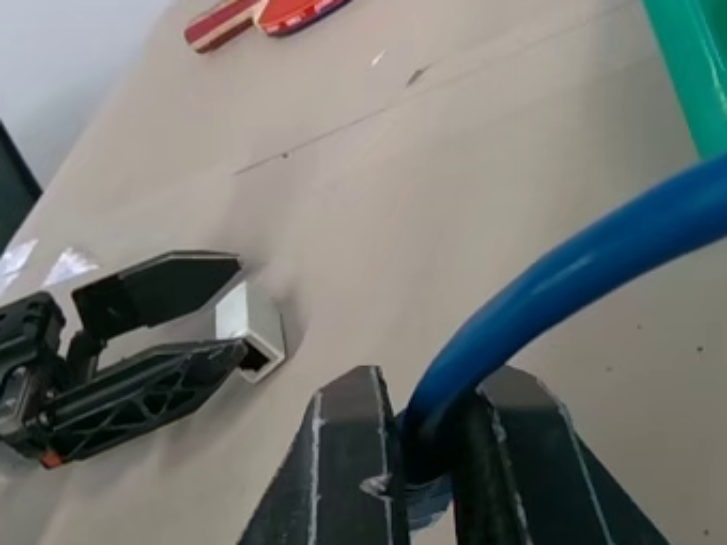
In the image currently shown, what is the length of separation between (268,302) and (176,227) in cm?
15.1

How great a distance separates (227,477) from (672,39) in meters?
0.189

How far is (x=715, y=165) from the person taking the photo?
6.4 centimetres

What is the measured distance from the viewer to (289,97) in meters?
0.459

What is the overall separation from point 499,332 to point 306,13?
463 mm

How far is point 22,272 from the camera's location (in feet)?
2.009

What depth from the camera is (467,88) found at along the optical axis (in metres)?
0.331

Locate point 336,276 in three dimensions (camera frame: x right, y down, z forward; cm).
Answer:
(-1.0, 0.2, 31.1)

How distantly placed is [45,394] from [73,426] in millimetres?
20

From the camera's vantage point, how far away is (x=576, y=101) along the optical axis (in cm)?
27.7

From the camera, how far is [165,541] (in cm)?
27.8

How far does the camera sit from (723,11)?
180 millimetres

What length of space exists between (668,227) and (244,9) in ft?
1.872

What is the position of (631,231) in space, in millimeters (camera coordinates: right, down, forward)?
(21, -3, 66)

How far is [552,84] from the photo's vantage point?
0.293m

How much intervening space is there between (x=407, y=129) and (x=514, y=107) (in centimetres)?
5.6

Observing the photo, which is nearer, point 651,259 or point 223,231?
point 651,259

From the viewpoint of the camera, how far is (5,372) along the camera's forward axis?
306 millimetres

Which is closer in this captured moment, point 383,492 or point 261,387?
point 383,492

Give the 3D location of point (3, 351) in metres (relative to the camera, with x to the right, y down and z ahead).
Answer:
(-0.137, 0.030, 0.314)

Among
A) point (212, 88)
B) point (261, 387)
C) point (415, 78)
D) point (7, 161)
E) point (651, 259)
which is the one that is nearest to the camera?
point (651, 259)

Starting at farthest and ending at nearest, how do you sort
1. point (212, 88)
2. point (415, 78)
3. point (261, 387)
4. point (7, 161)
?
1. point (7, 161)
2. point (212, 88)
3. point (415, 78)
4. point (261, 387)
